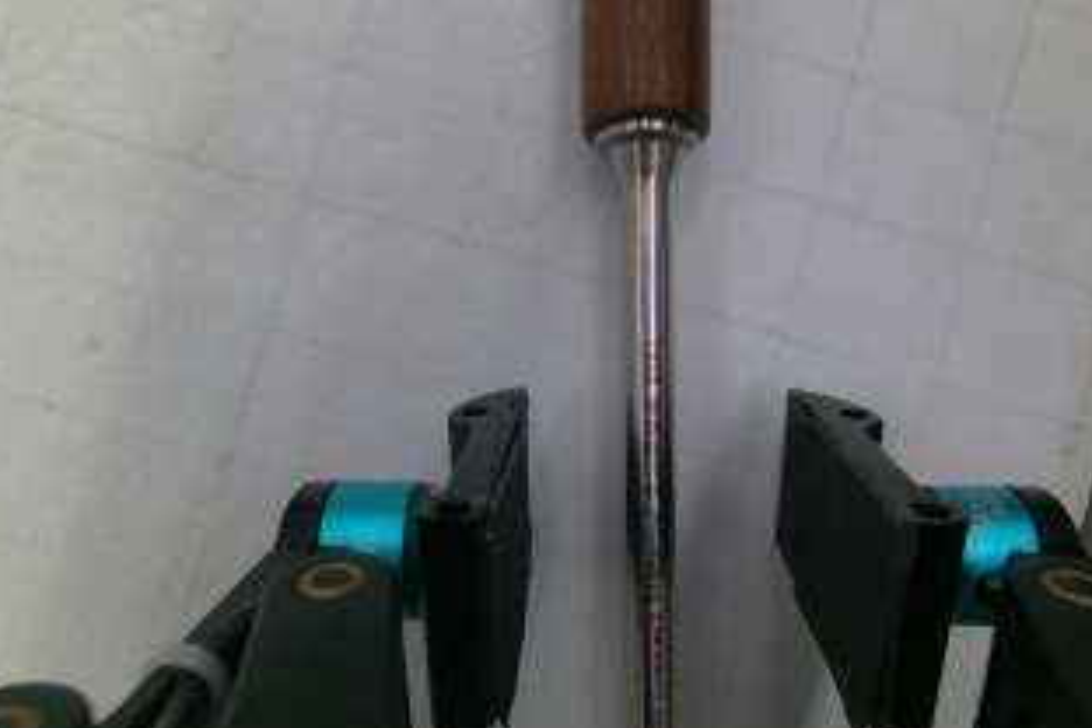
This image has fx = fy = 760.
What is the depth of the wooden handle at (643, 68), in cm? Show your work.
Real size ≈ 1.6 cm
Opposite edges: (586, 68), (708, 68)
Size in the image = 708 − 586 = 122 px
Distance = focal length × real size ÷ size in the image = 760 × 1.6 ÷ 122 = 10.0 cm
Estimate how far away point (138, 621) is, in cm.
10.8
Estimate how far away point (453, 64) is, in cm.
11.1
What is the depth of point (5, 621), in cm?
10.8
